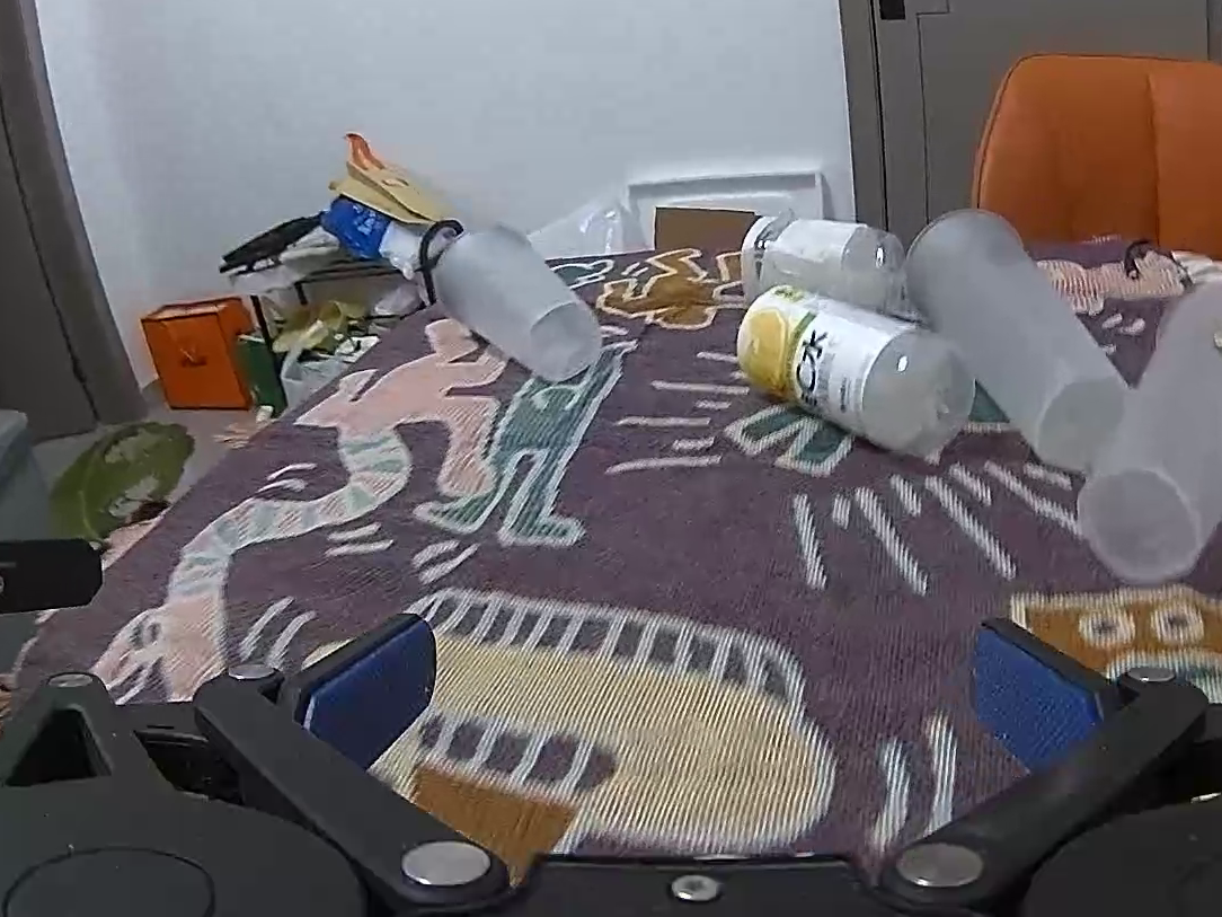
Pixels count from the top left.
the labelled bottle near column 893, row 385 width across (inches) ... 2.3
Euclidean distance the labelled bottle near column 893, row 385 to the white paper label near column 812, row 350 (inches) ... 2.0
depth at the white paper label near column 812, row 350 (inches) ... 16.7
